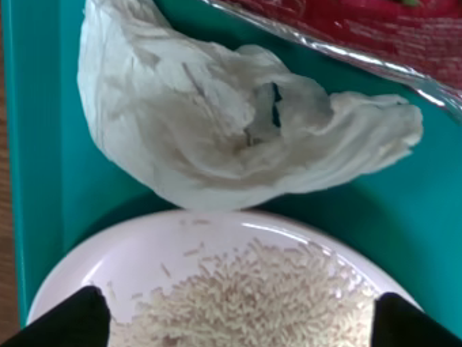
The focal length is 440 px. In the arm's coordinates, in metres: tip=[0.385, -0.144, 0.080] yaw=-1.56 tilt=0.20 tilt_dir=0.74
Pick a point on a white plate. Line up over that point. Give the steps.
White plate: pixel (121, 257)
Spot straight below the gripper: (261, 206)
Gap right in the image ≈ -0.060 m
Gap up in the image ≈ -0.037 m
Image right, in the arm's axes = (cos(yaw), sin(yaw)) = (cos(-1.56), sin(-1.56)) = (0.011, -1.000)
Image up, in the arm's axes = (-sin(yaw), cos(yaw)) = (1.000, 0.011)
Move = gap right · image right + gap up · image up = -0.060 · (0.011, -1.000) + (-0.037) · (1.000, 0.011) = (-0.038, 0.060) m
New position = tip + move = (0.385, -0.144) + (-0.038, 0.060) = (0.347, -0.084) m
Length of the move = √((-0.038)² + 0.060²) = 0.071 m
Lined up already (within 0.02 m)? 0.071 ≥ 0.02, so no
